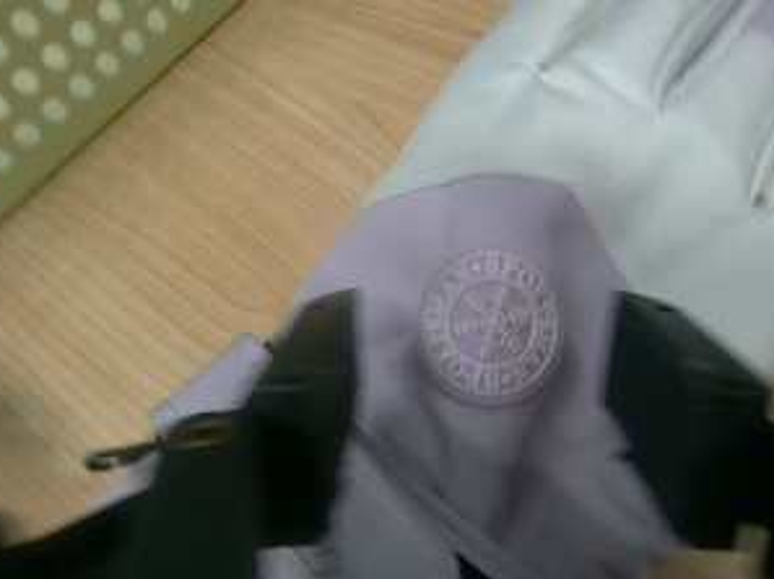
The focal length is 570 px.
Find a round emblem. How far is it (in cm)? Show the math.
Pixel: (489, 323)
Endpoints: (490, 250), (490, 403)
Span in the image = 403 - 250 = 153 px
Actual span ≈ 3.0 cm
Distance = focal length × actual span / span in the image = 570 × 3.0 / 153 = 11.2 cm
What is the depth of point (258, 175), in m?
0.231
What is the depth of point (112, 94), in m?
0.251
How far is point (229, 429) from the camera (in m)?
0.067
